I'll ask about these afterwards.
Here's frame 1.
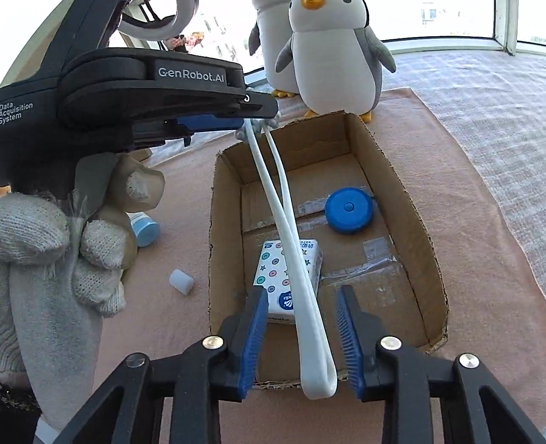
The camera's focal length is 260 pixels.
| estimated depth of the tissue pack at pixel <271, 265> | 22.9 centimetres |
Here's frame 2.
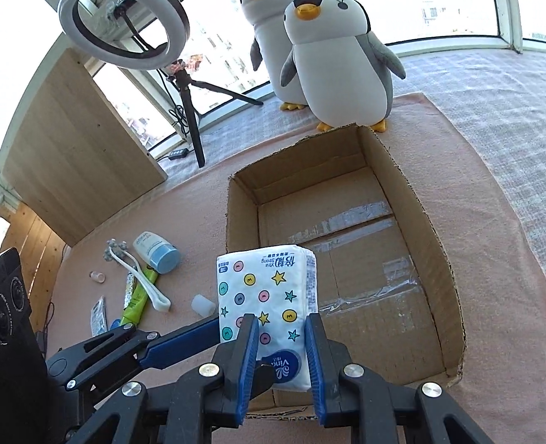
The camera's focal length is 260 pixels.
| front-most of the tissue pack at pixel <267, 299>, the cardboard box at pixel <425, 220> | the tissue pack |
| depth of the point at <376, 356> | 17.7 centimetres |
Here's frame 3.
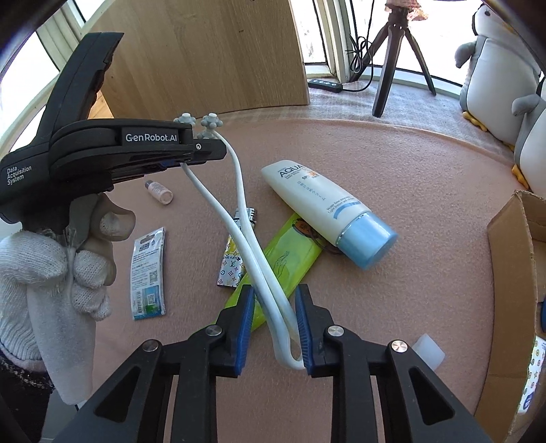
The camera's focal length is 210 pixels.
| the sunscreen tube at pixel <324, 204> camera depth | 15.5 centimetres |
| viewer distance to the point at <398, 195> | 18.0 centimetres |
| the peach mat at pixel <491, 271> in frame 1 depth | 18.0 centimetres |
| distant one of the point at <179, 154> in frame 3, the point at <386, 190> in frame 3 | the point at <386, 190> in frame 3 |
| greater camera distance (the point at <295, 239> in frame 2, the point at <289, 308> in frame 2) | the point at <295, 239> in frame 2 |
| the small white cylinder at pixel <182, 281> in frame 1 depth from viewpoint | 28.5 centimetres |
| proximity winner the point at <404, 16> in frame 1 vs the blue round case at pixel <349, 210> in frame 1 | the blue round case at pixel <349, 210> in frame 1 |
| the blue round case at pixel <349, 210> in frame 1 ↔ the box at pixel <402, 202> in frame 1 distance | 6.2 centimetres |
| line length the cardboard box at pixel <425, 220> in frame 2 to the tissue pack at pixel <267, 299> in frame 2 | 13.3 centimetres |
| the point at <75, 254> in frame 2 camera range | 66.0 centimetres |
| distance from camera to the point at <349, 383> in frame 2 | 6.5 centimetres |
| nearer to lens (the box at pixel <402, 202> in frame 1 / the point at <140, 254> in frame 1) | the box at pixel <402, 202> in frame 1 |
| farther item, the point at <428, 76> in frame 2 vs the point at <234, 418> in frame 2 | the point at <428, 76> in frame 2 |
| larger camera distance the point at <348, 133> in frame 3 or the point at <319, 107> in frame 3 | the point at <319, 107> in frame 3 |
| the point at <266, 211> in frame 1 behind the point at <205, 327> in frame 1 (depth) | 5.1 centimetres |
